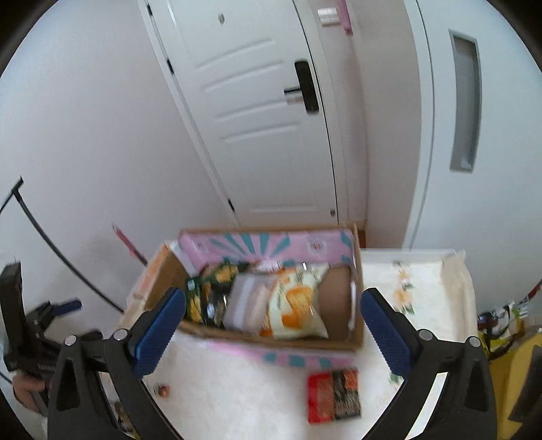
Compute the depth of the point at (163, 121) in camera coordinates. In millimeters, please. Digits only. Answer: 933
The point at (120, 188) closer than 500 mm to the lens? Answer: no
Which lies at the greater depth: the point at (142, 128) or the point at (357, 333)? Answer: point at (142, 128)
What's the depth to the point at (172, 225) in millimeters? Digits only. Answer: 1085
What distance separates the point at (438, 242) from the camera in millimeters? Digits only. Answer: 289
